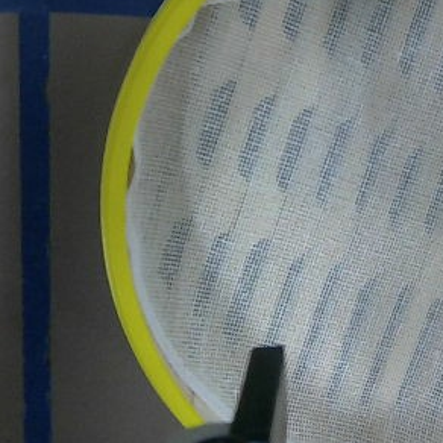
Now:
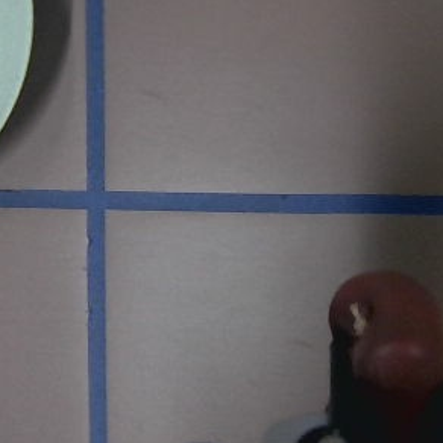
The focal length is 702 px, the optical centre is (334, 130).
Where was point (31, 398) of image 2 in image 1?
out of view
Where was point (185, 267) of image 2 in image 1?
out of view
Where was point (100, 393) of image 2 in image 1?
out of view
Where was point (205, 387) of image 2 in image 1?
out of view
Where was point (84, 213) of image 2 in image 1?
out of view
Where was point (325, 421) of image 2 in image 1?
on the gripper
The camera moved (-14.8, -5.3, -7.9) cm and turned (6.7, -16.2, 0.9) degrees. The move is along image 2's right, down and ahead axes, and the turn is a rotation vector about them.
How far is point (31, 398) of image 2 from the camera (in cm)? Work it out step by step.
Match in image 1: out of view, so can't triangulate
Depth by eye: about 38.0 cm
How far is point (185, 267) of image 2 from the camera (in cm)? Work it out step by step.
Match in image 1: out of view, so can't triangulate
Depth by eye: about 36.6 cm
